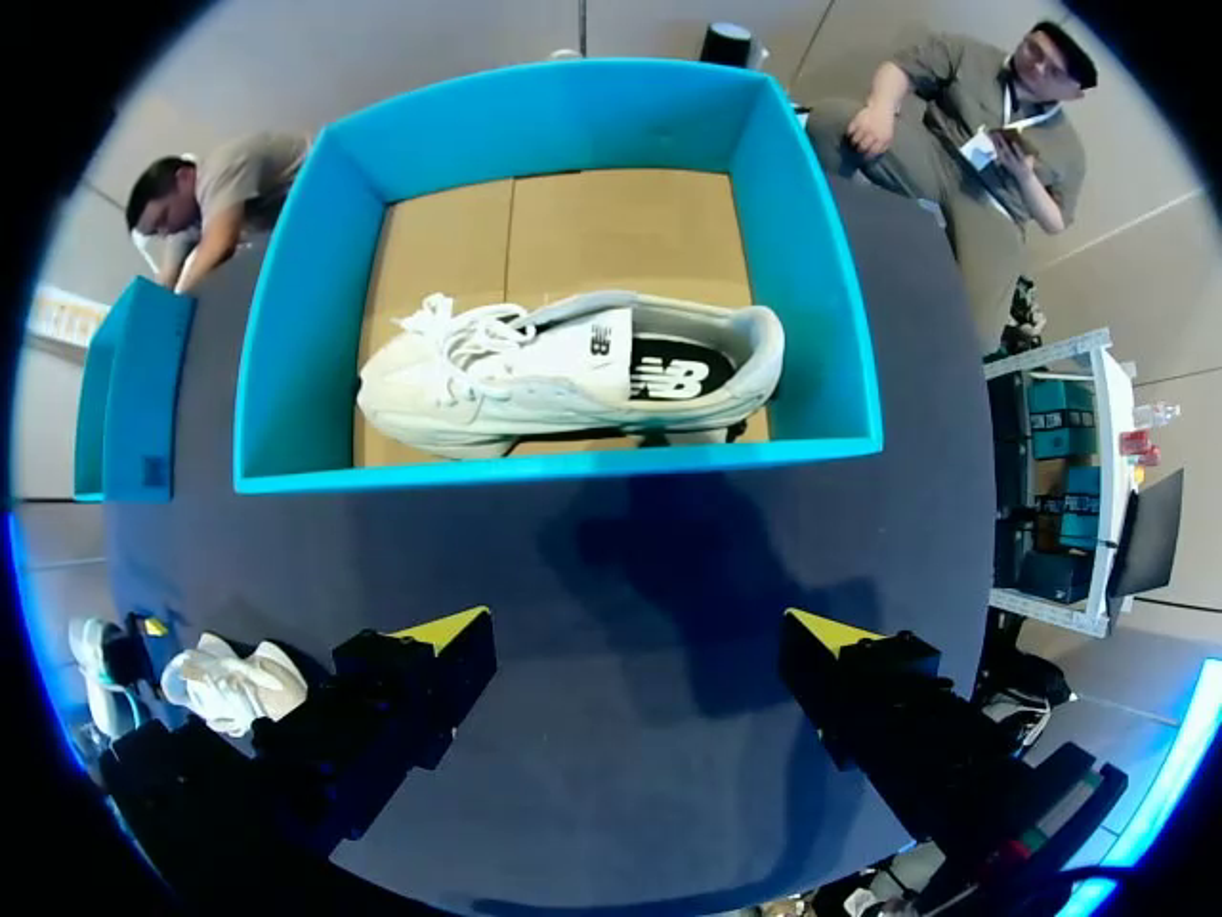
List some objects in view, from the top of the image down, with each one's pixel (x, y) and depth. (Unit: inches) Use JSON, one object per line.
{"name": "brown cardboard sheet", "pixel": [533, 243], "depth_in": 11.9}
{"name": "white sneaker", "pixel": [476, 383], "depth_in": 8.1}

